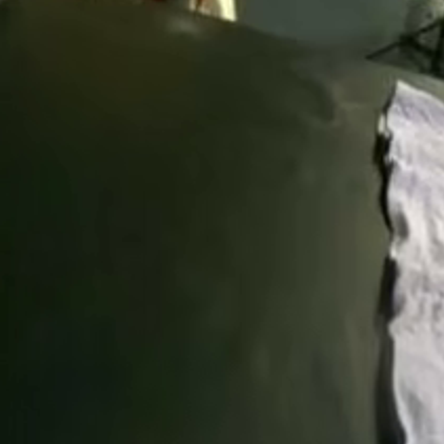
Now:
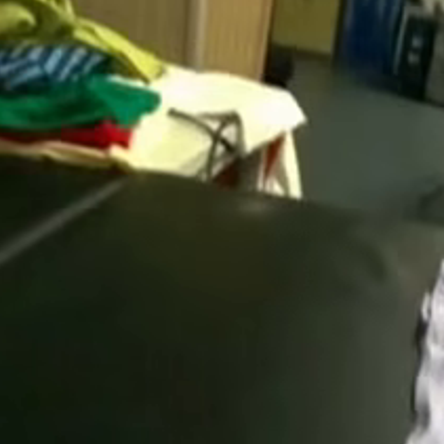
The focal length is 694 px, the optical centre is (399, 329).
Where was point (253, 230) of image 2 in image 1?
[182, 48]
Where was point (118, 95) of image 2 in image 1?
out of view
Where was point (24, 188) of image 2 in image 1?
out of view
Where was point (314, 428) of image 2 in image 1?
[252, 260]
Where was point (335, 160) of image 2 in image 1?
[276, 5]
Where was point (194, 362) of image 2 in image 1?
[115, 184]
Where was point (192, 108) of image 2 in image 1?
out of view
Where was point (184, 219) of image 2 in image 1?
[101, 31]
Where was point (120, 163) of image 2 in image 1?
out of view
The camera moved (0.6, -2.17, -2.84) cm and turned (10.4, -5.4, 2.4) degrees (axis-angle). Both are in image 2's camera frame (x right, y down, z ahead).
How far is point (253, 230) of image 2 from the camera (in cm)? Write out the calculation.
Same point in image 1: (182, 48)
Lens distortion: small
Without the rotation = (182, 48) rotated by (-10.4, 5.4, -2.4) degrees = (253, 198)
Parallax in y = 198 - 230 = -32 px
Pixels from centre = 198 - 329 = -131 px
Depth = (focal length * move down - pixels from centre * move ahead) / parallax = (694 * (-2.17) - (-131) * (-2.84)) / (-32) = (-1505.98 - 372.04) / (-32) = -1878.02 / (-32) = 58.7 cm
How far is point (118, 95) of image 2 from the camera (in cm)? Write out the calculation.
Same point in image 1: out of view, so can't triangulate
Estimated depth ≈ 77.7 cm
